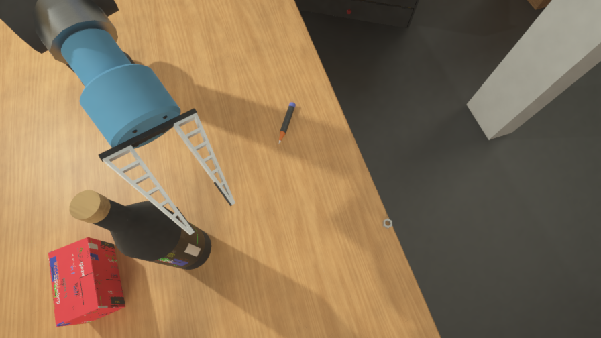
depth check: the marker at (286, 121) beyond the bottle at (143, 231)? Answer yes or no. -> yes
depth of the box at (84, 282)
Round it. -> Close to 49 centimeters.
Is the distance from the camera to the spot at pixel (46, 105) greater than the distance to the spot at pixel (111, 259)? Answer yes or no. -> yes
